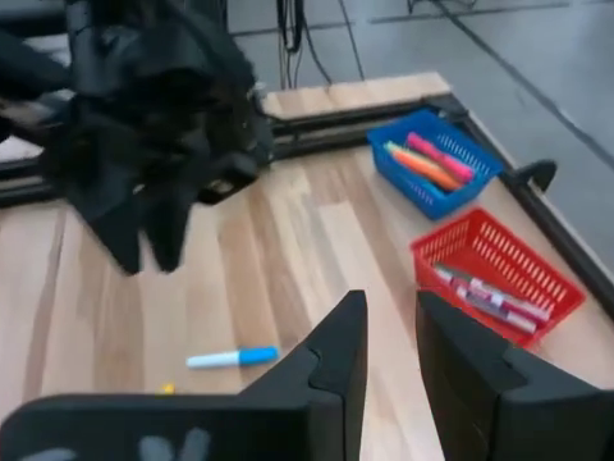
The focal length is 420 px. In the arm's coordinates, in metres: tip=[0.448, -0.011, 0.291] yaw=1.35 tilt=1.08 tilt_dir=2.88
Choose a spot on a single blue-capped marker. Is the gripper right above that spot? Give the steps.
Single blue-capped marker: pixel (232, 356)
Where the gripper would land: below the image
Error right in the image ≈ -0.104 m
Error up in the image ≈ 0.116 m
Image right, in the arm's axes = (cos(yaw), sin(yaw)) = (cos(1.35), sin(1.35)) = (0.219, 0.976)
Image up, in the arm's axes = (-sin(yaw), cos(yaw)) = (-0.976, 0.219)
Move = error right × image right + error up × image up = -0.104 × (0.219, 0.976) + 0.116 × (-0.976, 0.219) = (-0.136, -0.076) m
Goal = tip + move = (0.448, -0.011) + (-0.136, -0.076) = (0.312, -0.087) m
Distance to move = √((-0.136)² + (-0.076)²) = 0.156 m
Lined up (within 0.02 m)? 0.156 ≥ 0.02, so no
